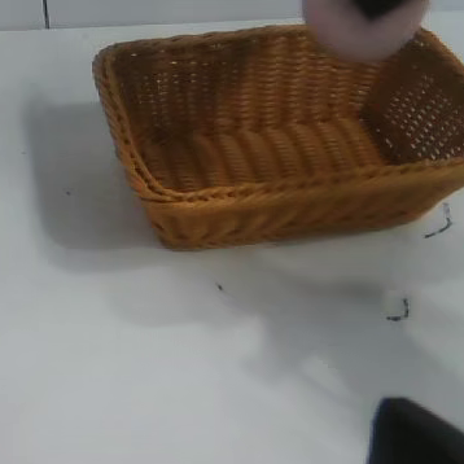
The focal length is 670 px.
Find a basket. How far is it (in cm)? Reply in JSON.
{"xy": [287, 213], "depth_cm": 42.1}
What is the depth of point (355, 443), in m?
0.38
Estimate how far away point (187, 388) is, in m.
0.39
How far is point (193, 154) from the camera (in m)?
0.51
